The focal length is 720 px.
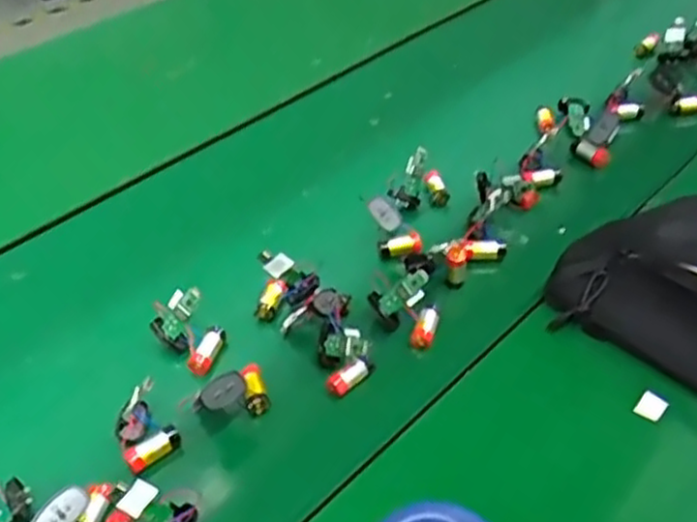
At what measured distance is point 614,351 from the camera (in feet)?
1.707

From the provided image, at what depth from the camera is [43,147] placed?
764 millimetres

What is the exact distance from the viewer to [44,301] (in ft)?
1.990

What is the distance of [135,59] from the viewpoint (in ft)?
2.755

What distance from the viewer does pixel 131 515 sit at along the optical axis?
425mm

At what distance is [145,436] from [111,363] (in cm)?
9.0

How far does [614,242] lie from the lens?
1.756ft

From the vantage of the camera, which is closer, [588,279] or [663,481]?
[663,481]

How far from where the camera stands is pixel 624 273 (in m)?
0.518

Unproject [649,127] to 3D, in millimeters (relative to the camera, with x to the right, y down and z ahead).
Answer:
(325, -145, 775)

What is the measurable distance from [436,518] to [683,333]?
0.221 m

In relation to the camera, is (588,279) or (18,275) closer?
(588,279)

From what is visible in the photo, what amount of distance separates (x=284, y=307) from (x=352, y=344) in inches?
3.92

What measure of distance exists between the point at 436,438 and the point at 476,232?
20.5cm

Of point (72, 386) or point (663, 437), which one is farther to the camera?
point (72, 386)

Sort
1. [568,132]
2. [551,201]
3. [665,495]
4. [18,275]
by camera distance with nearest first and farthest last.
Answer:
[665,495]
[18,275]
[551,201]
[568,132]

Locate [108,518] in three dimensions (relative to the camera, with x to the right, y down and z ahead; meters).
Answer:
(-0.146, 0.157, 0.435)

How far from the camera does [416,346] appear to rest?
53.8cm

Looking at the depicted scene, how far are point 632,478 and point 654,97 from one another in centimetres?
47.6

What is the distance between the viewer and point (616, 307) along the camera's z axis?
51.9 centimetres

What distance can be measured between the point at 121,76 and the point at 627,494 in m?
0.676

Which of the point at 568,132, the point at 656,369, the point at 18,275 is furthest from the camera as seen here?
the point at 568,132

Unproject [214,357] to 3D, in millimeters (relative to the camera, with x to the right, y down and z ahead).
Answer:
(-101, 73, 540)
